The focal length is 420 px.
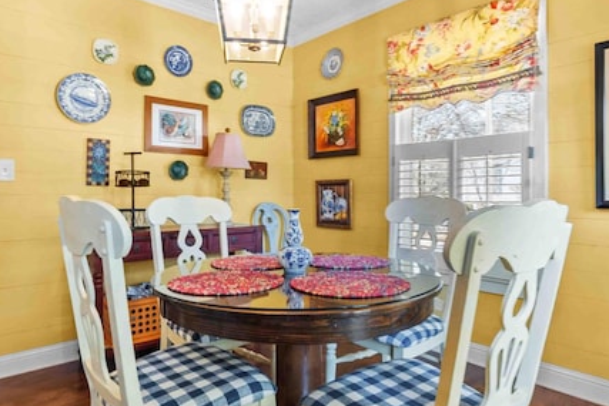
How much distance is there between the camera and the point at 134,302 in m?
2.54

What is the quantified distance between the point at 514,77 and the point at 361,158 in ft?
4.08

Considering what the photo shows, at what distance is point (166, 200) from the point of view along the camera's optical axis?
2174 millimetres

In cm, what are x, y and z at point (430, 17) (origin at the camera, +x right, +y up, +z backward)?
(86, 127, -290)

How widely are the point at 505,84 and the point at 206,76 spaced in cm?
219

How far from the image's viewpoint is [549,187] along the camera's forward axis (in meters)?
2.39

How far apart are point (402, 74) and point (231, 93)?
55.8 inches

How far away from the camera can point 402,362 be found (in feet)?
4.77

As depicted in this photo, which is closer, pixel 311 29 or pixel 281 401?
pixel 281 401

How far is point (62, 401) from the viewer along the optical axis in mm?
2208

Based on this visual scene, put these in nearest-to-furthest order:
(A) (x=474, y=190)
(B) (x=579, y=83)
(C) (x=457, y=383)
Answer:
(C) (x=457, y=383) → (B) (x=579, y=83) → (A) (x=474, y=190)

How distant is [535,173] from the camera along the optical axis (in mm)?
2425

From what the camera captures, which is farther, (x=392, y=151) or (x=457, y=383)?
(x=392, y=151)

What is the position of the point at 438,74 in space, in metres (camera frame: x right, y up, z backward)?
(0.88, 0.85, -2.79)

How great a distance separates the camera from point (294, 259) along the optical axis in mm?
1651

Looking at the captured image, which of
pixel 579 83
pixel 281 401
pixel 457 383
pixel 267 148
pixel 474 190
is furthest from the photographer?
pixel 267 148

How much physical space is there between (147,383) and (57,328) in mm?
1837

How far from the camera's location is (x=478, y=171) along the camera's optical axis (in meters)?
2.66

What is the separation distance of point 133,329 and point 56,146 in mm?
1282

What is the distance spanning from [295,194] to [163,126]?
53.4 inches

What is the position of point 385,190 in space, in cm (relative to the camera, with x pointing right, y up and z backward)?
(61, 10, -320)

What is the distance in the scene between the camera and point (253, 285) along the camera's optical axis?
141 centimetres
